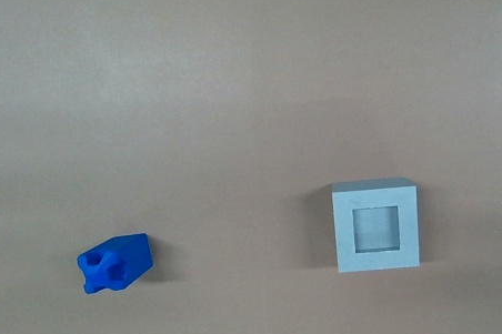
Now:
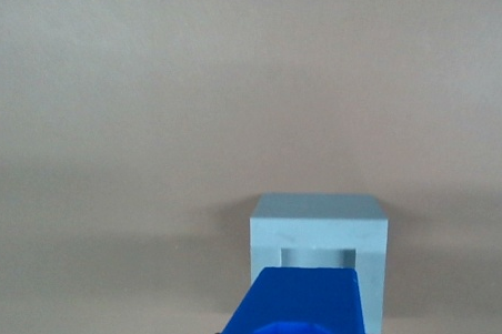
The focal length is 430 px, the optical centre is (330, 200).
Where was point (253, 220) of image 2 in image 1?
[334, 193]
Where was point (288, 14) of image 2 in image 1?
[338, 67]
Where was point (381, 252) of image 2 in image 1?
[414, 206]
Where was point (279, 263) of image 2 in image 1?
[351, 219]
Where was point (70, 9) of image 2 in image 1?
[205, 80]
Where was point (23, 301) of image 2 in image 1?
[182, 270]
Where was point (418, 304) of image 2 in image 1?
[444, 250]
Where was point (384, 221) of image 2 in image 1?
[413, 187]
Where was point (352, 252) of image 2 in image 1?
[395, 208]
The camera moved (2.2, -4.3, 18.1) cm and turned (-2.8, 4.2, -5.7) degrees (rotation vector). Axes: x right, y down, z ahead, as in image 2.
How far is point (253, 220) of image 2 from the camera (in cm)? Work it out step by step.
In image 1: (334, 193)
Lens distortion: small
With the camera's turn undone = (334, 193) rotated by (2.8, -4.2, 5.7) degrees = (304, 171)
Parallax in x = 304 − 253 = 51 px
Pixels from centre = 304 − 330 = -26 px
Depth = (focal length × move right − pixels from centre × move ahead) ÷ parallax = (430 × 2.2 − (-26) × 18.1) ÷ 51 = (946 − (-470.6)) ÷ 51 = 1416.6 ÷ 51 = 27.8 cm
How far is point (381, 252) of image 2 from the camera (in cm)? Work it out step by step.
In image 1: (414, 206)
Lens distortion: small
With the camera's turn undone = (414, 206) rotated by (2.8, -4.2, 5.7) degrees = (382, 192)
Parallax in y = 192 − 252 = -60 px
Pixels from centre = 192 − 200 = -8 px
Depth = (focal length × move down − pixels from centre × move ahead) ÷ parallax = (430 × (-4.3) − (-8) × 18.1) ÷ (-60) = (-1849 − (-144.8)) ÷ (-60) = -1704.2 ÷ (-60) = 28.4 cm
